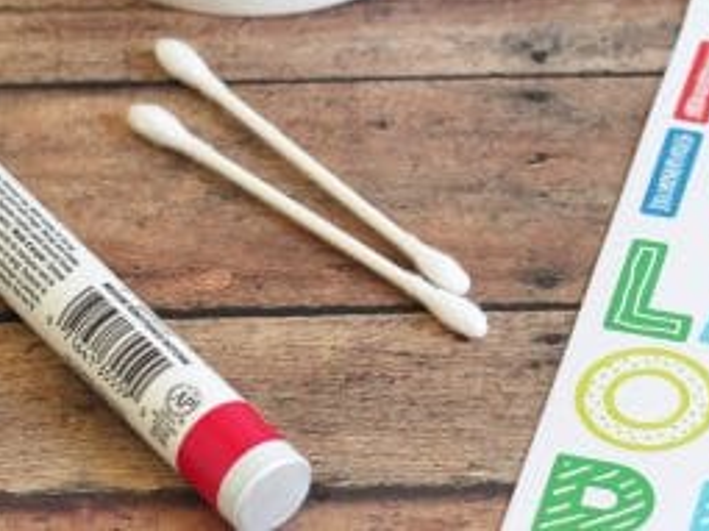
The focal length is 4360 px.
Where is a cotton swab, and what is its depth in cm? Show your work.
Pixel: (307, 218)
Edges: (129, 109), (485, 332)
Apparent span = sqrt((485 - 129)^2 + (332 - 109)^2) = 420 px
True span: about 7.3 cm
Distance from the camera = focal length * true span / apparent span = 4360 * 7.3 / 420 = 75.8 cm
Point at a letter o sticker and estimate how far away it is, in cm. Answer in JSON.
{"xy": [646, 398], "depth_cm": 72.0}
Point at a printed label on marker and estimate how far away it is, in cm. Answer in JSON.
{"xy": [68, 296], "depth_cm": 71.9}
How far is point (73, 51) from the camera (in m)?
0.776
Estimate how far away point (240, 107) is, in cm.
76.2
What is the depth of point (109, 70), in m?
0.773
